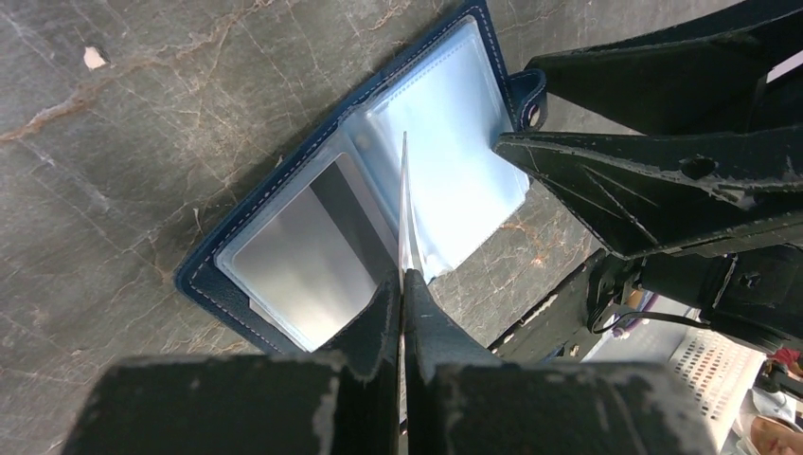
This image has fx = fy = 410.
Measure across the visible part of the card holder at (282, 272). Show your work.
True size ≈ 16.0 cm
Edges: (246, 337), (508, 76)
Size in pixels = √((508 − 246)² + (337 − 76)²) = 370 px
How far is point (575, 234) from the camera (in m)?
0.313
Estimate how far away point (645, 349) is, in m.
0.567
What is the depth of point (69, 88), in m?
0.100
